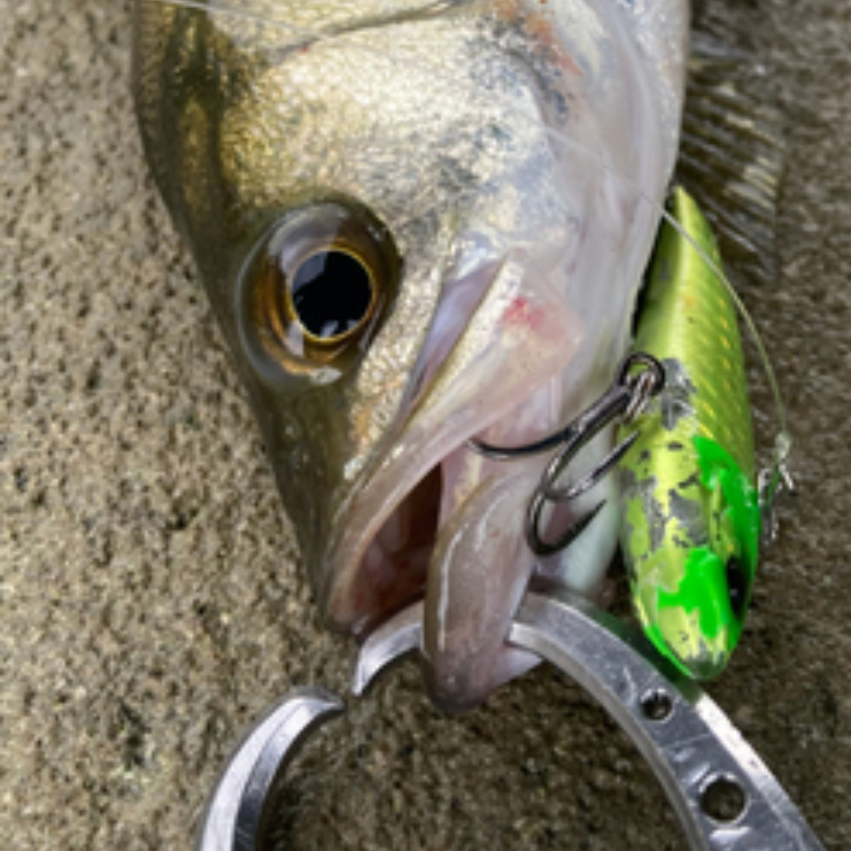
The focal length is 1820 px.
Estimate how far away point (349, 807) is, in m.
0.21
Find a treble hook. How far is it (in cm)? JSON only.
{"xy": [577, 439], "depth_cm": 20.3}
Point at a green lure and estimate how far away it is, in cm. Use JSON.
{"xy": [690, 459], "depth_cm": 20.8}
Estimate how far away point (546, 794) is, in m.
0.22
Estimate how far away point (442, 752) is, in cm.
21.9
